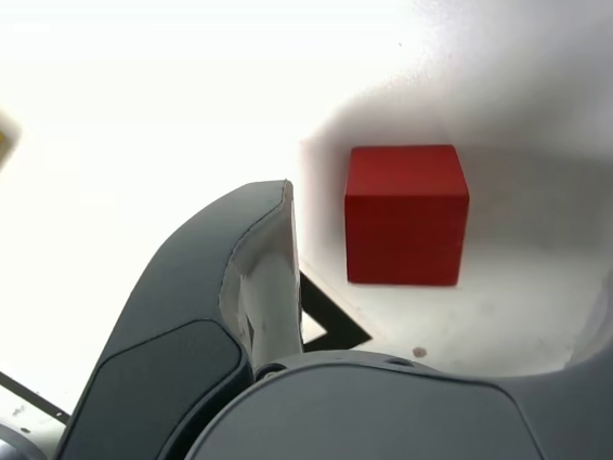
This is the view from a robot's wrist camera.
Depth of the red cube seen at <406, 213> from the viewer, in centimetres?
14.4 centimetres.
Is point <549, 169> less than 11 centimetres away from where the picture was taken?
Nope.
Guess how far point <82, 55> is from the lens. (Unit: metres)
0.169 metres.
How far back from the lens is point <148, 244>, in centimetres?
22.2 centimetres.
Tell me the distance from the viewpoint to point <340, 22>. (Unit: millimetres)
149 millimetres.
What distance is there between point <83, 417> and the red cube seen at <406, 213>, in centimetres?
11.1 centimetres.
